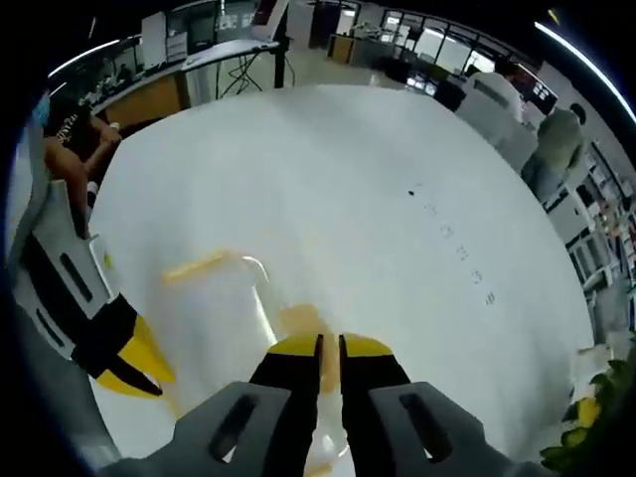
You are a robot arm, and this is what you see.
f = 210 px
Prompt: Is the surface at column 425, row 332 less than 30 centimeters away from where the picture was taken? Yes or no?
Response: Yes

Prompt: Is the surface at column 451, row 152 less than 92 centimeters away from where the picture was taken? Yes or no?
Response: Yes

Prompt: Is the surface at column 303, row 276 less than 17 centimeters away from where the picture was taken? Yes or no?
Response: No

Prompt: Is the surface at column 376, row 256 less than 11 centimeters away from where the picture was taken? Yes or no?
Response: No

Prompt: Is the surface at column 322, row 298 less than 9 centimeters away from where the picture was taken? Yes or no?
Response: No

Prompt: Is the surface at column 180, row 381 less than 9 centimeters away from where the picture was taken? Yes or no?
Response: No

